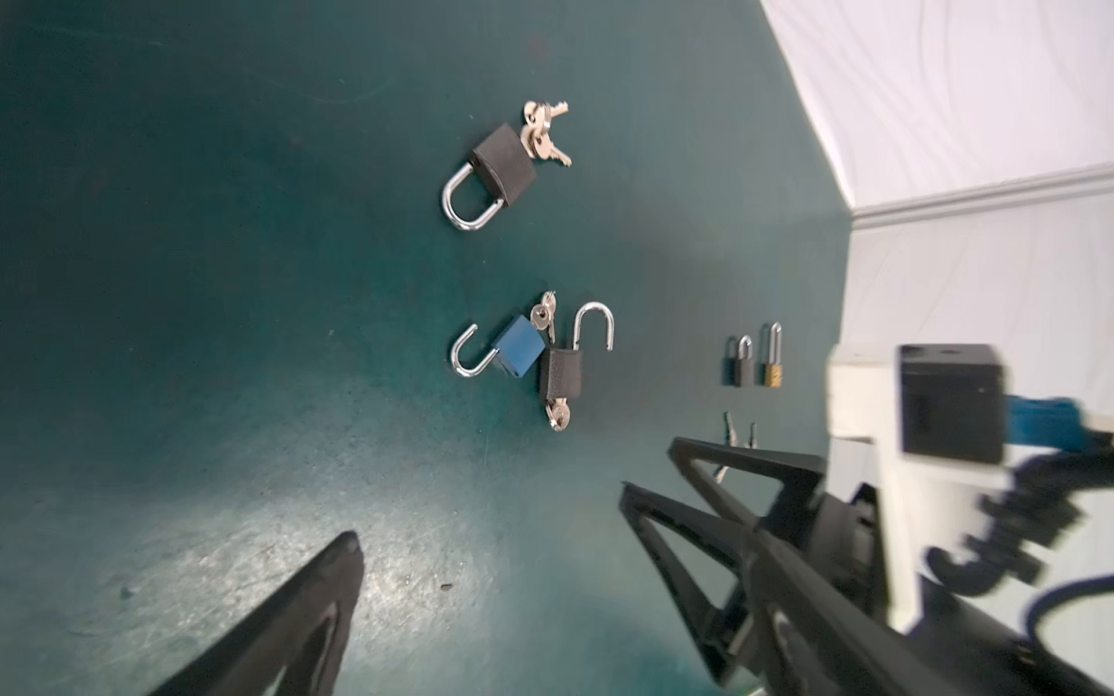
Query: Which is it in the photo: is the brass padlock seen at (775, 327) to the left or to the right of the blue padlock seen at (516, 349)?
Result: right
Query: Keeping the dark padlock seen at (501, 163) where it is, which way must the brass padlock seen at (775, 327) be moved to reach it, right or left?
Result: left
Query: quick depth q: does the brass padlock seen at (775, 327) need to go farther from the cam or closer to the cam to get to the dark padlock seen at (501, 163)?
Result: closer
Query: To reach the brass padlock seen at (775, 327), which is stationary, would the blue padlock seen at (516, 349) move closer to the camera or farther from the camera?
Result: farther
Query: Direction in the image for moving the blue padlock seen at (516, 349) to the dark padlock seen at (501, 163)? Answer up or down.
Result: up
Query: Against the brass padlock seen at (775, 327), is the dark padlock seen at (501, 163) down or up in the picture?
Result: up
